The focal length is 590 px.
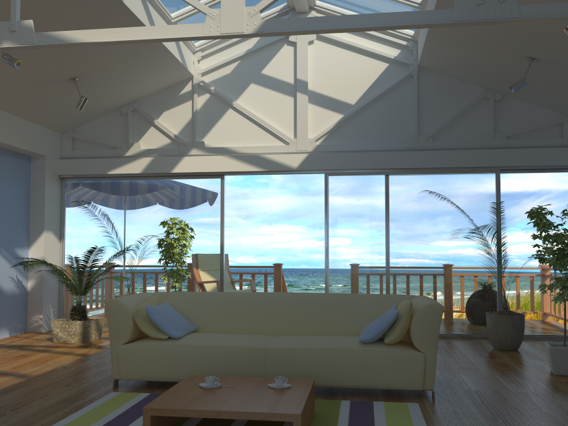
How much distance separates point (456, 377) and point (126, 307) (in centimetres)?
263

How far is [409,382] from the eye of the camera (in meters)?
3.97

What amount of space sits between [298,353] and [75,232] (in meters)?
4.68

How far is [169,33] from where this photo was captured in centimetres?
349

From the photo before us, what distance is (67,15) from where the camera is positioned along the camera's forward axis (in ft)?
17.2

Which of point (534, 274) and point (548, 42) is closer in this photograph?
point (548, 42)

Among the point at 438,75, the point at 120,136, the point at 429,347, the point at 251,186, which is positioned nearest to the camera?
the point at 429,347

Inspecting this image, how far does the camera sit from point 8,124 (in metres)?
6.63

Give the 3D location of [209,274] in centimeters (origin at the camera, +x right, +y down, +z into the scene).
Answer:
(-94, 78, 747)

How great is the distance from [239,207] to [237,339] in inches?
381

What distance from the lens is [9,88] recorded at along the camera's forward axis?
6.10 meters

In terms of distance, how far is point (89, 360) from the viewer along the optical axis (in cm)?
542

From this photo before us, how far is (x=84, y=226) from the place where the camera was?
25.4 ft

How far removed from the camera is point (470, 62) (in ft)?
21.3

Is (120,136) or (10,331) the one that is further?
(120,136)

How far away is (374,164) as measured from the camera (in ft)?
23.5

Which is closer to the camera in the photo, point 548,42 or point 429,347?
point 429,347

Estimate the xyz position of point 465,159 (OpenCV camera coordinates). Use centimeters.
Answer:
(214, -62, 703)

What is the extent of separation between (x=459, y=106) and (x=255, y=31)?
14.4 feet

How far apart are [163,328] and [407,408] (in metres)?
1.79

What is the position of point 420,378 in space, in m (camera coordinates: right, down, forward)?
(0.91, 1.10, 3.97)

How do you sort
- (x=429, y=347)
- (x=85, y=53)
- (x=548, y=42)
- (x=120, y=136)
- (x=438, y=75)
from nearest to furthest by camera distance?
(x=429, y=347)
(x=548, y=42)
(x=85, y=53)
(x=438, y=75)
(x=120, y=136)

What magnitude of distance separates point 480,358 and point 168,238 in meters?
3.65
